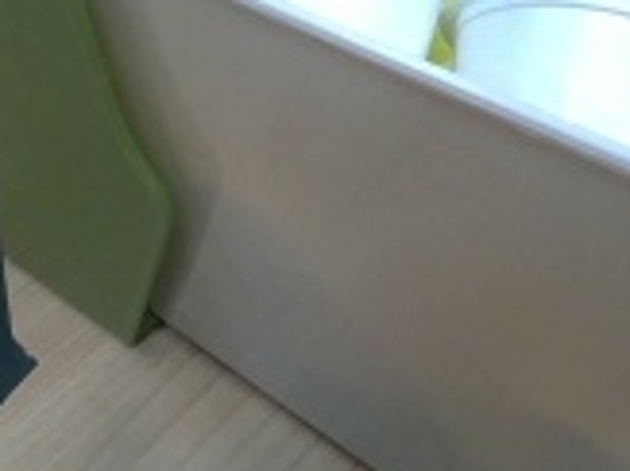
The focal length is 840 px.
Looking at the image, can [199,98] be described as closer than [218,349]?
Yes

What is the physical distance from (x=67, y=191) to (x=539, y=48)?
0.10 meters

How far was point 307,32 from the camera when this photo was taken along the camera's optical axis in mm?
91

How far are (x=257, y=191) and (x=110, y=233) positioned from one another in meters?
0.06

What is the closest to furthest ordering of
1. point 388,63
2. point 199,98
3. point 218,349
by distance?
point 388,63 < point 199,98 < point 218,349

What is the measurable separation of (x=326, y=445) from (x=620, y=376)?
105mm

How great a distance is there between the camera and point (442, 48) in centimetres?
16.2

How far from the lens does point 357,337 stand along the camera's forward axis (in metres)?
0.14

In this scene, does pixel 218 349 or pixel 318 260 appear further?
pixel 218 349

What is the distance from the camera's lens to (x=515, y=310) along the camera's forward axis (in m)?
0.10

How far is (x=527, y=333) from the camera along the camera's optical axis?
0.10 meters

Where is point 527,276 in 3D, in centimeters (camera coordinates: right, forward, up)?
(2.3, 9.2, -0.4)

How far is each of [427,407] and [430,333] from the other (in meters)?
0.03

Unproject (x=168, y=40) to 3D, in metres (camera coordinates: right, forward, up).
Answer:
(-0.021, 0.119, 0.028)

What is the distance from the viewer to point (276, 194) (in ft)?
0.40

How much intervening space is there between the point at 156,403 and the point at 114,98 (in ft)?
0.28

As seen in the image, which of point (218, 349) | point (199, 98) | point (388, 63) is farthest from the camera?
point (218, 349)

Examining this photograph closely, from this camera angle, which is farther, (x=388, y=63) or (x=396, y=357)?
(x=396, y=357)

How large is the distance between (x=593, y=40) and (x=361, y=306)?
60mm

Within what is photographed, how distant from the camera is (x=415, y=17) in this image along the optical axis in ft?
0.50

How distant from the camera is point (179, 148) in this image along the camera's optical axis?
5.58 inches

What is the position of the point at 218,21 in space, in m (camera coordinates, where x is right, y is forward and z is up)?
(-0.012, 0.099, 0.026)

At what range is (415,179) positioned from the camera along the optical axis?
0.09 m
